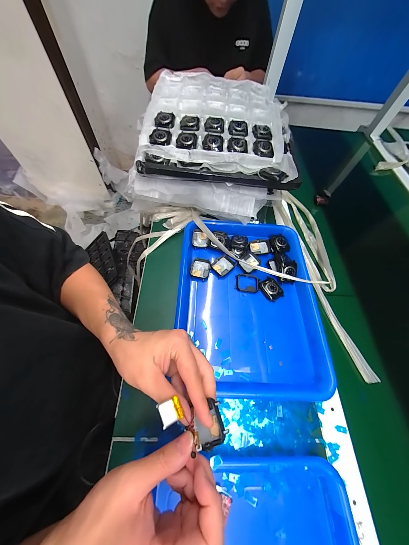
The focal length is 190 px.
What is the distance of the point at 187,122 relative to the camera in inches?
14.64

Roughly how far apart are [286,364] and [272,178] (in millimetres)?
321

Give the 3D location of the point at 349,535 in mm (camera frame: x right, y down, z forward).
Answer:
(163, 297, 216)

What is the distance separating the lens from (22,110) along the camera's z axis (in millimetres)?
941

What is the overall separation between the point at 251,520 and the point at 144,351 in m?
0.250

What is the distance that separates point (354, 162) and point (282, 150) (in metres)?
0.629

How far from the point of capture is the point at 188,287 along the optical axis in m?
0.376

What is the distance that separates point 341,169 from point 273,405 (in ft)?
3.116

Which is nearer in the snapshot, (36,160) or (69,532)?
(69,532)

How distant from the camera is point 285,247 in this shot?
410 mm

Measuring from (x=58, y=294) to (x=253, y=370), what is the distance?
33.7 centimetres

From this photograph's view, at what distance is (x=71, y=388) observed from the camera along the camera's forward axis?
27.3 centimetres

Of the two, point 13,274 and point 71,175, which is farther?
point 71,175

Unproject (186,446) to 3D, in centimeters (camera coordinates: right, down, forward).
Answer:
(-1.6, 15.7, 17.2)

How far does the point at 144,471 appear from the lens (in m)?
0.159

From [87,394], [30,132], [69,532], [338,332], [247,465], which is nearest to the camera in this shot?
[69,532]

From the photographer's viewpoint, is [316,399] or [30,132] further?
[30,132]

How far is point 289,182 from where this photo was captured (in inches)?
13.70

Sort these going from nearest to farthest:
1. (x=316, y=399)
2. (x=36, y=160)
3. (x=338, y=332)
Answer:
1. (x=316, y=399)
2. (x=338, y=332)
3. (x=36, y=160)

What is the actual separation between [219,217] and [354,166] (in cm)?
71.4

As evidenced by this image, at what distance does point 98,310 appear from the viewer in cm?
26.0

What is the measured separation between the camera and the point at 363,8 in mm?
711

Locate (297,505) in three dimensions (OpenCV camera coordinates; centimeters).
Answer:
(11.6, 29.2, 23.8)
